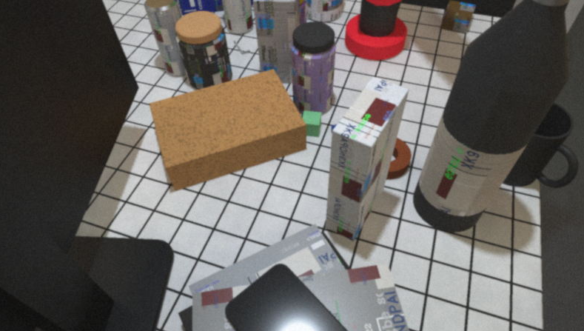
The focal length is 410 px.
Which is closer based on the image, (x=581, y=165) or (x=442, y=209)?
(x=442, y=209)

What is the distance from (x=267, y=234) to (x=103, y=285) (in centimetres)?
20.5

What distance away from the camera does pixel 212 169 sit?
572 mm

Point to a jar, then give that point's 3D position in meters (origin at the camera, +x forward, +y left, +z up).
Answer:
[313,67], at (0.581, -0.030, 0.140)

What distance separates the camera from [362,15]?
72.0 centimetres

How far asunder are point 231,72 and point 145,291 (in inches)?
15.57

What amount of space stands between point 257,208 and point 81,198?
216mm

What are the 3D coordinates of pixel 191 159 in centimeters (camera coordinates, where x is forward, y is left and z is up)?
(54.2, 13.4, 0.8)

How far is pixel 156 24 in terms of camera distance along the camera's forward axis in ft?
2.125

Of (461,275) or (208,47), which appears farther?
(208,47)

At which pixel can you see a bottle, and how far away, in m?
[494, 109], 0.364 m

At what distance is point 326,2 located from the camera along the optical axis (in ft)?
2.584

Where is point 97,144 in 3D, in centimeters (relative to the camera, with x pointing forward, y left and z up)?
(47.3, 22.7, 2.4)

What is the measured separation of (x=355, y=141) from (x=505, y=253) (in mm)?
271

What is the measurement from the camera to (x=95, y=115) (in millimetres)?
467

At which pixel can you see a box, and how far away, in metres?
[276, 28], 0.628 metres

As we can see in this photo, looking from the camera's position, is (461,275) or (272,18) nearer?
(461,275)

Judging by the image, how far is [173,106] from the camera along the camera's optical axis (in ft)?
1.991

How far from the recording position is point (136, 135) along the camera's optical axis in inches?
25.42

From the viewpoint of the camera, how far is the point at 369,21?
71.2 cm
